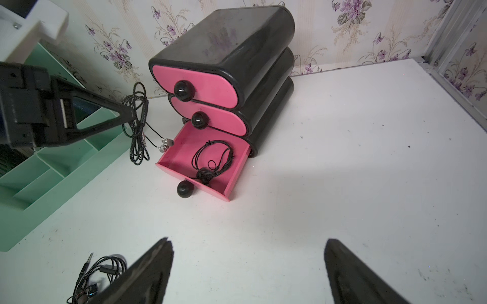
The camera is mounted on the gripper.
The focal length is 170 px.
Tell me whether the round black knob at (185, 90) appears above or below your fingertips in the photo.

The round black knob at (185, 90) appears above the fingertips in the photo.

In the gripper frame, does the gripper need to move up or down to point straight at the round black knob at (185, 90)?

Move up.

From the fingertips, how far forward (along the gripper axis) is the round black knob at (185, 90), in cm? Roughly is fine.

Approximately 20 cm.

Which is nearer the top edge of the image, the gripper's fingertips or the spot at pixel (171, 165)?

The spot at pixel (171, 165) is closer to the top edge than the gripper's fingertips.

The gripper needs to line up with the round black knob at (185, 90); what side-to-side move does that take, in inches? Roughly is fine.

About 4 in to the left.

